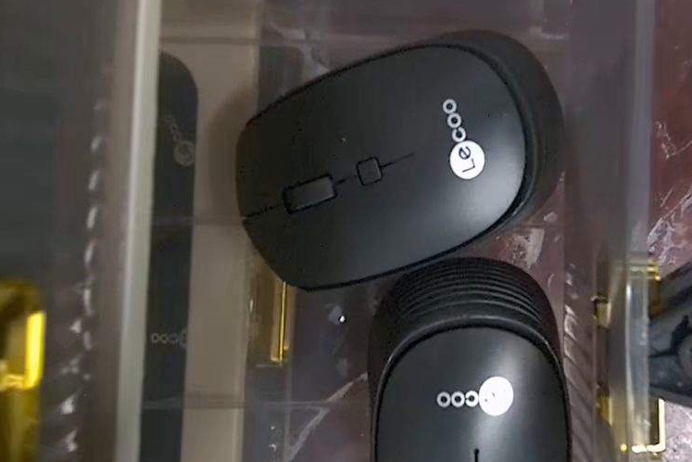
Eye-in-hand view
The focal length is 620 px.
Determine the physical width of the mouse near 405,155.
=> 0.055 meters
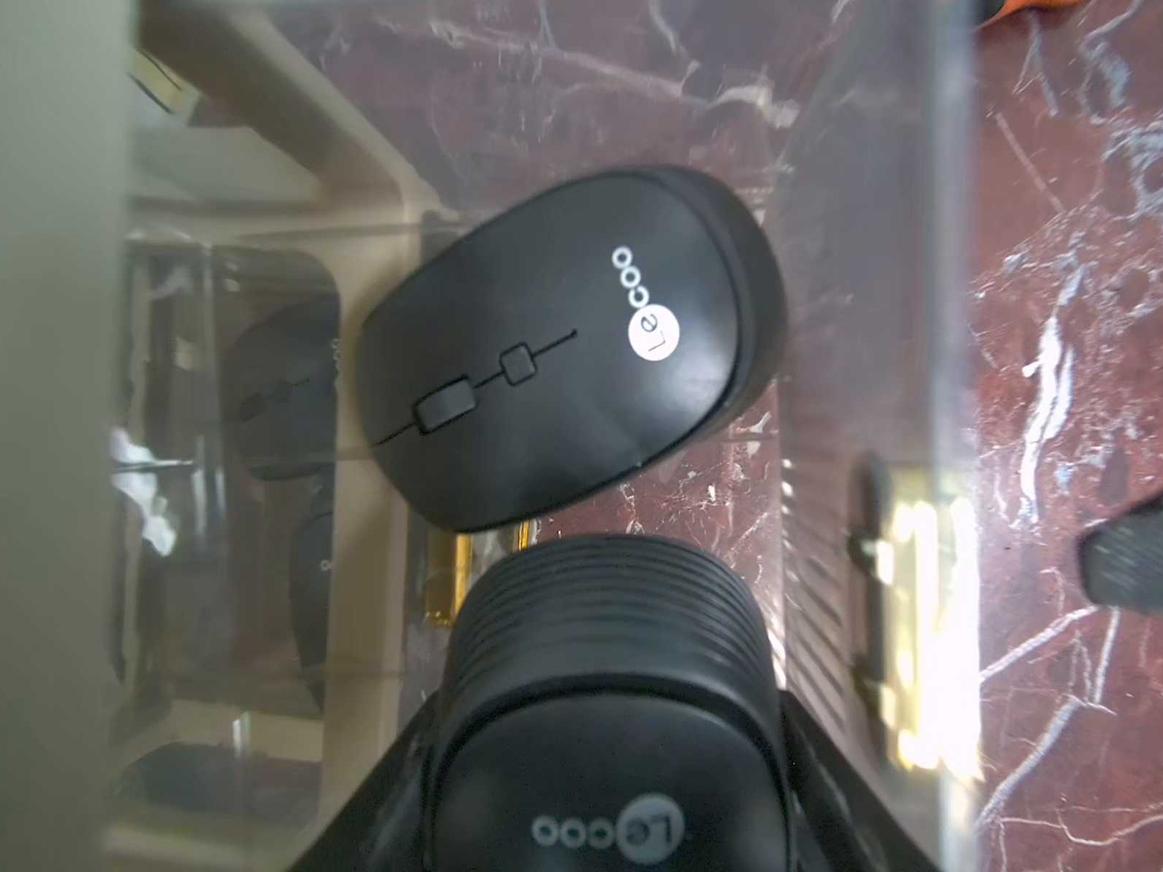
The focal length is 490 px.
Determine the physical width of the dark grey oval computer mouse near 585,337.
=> 0.055 meters
